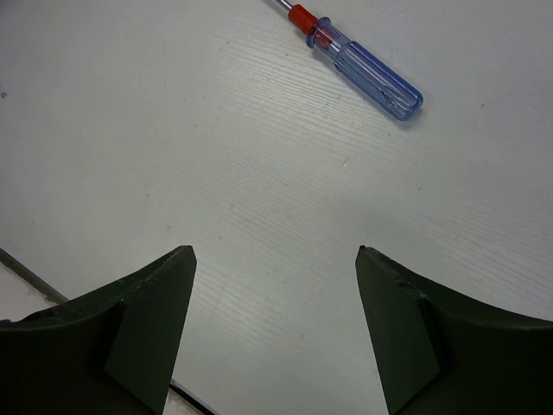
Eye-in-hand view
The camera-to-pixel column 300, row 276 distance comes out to 0.250 m.
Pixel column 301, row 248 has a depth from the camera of 0.251 m.
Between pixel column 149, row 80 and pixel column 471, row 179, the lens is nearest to pixel column 471, row 179.
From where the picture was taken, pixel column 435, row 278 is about 0.224 m away.
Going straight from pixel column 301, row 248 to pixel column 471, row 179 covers 0.123 m.
